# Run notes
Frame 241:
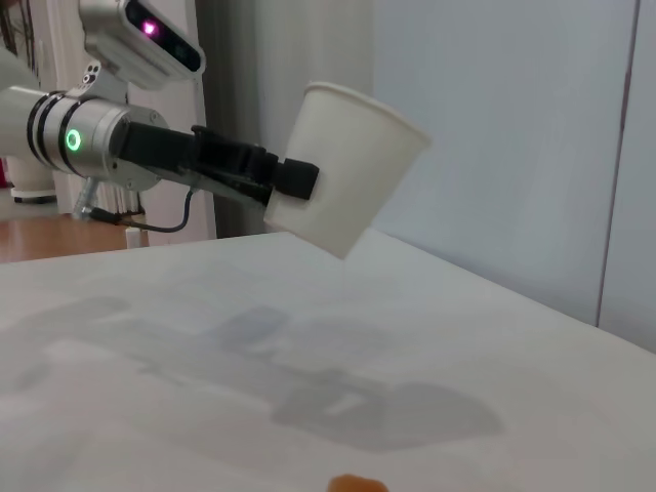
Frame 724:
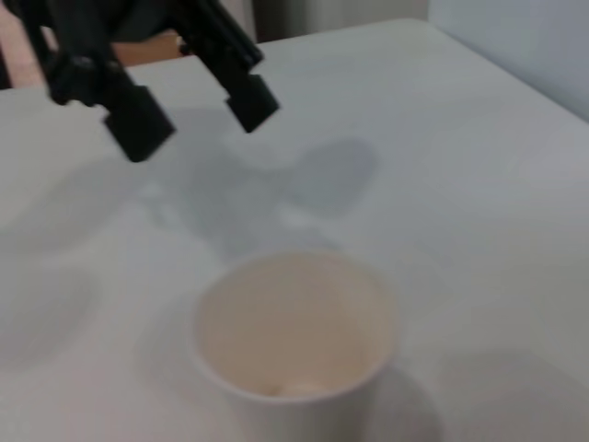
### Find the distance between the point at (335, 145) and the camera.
Approx. 18.1 inches.

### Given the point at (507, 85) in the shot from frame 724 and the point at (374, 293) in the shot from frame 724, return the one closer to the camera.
The point at (374, 293) in the shot from frame 724.

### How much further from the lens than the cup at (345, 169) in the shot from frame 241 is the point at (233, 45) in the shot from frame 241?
Approx. 57.7 inches.

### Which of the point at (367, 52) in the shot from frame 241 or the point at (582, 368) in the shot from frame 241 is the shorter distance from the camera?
The point at (582, 368) in the shot from frame 241.

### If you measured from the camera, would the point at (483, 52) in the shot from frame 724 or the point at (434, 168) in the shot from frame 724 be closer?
The point at (434, 168) in the shot from frame 724.

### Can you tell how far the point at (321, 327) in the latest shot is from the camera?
Approx. 9.7 inches.

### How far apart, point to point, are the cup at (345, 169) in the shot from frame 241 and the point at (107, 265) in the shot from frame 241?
Approx. 18.7 inches.

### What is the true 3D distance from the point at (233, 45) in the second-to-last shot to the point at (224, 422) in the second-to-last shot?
Approx. 63.2 inches.

